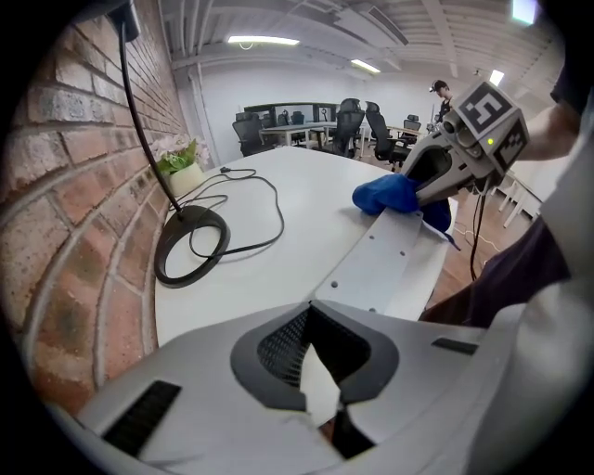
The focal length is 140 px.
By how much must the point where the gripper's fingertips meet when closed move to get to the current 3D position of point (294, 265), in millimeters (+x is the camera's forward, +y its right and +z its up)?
(58, -25, 12)

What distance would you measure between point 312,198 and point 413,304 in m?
0.24

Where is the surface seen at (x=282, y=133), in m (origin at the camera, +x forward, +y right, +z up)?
(2.053, -0.439, 1.665)

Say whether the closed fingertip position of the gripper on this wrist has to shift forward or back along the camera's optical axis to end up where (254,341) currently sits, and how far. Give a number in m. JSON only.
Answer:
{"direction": "back", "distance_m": 0.058}

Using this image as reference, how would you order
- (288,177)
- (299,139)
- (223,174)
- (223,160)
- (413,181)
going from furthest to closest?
1. (299,139)
2. (223,160)
3. (223,174)
4. (288,177)
5. (413,181)

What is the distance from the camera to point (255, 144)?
2486 millimetres

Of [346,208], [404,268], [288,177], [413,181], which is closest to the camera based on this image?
[404,268]

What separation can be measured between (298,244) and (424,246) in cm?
18.5

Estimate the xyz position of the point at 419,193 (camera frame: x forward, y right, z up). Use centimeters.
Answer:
(16.1, 15.4, 5.3)

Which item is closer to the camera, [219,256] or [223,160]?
[219,256]

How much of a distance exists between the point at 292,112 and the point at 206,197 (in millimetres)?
4404

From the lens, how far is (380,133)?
156.5 centimetres

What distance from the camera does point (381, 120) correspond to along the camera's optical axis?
1.57m

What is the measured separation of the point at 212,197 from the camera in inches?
12.51

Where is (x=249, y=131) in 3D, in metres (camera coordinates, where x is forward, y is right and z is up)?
(2.289, -1.169, 1.985)

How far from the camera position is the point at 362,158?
2.91 metres

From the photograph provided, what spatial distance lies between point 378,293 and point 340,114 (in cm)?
204.0

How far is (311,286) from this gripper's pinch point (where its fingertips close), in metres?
0.04

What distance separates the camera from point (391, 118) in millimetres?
3197

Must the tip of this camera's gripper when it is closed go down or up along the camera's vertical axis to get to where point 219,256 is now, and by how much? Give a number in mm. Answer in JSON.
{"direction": "up", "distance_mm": 21}

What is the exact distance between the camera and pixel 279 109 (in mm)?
3047

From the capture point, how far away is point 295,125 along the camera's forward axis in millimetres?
2381

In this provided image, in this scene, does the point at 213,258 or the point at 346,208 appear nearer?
the point at 213,258

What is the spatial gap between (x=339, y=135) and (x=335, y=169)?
164.9 centimetres

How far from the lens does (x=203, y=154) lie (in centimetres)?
40.5

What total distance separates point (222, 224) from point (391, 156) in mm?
2143

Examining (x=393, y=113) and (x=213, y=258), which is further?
(x=393, y=113)
